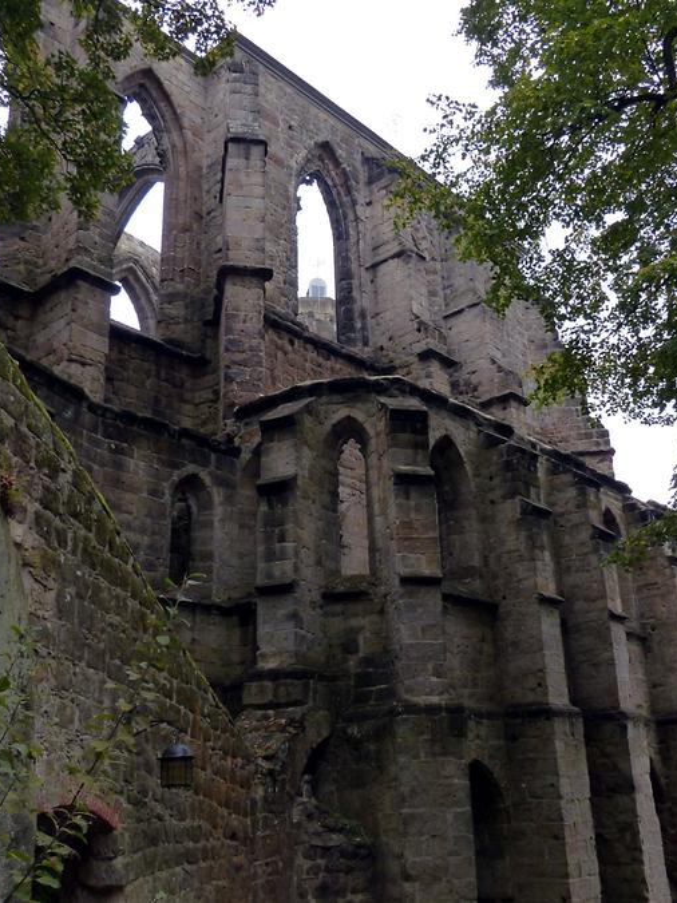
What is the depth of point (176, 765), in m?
5.80
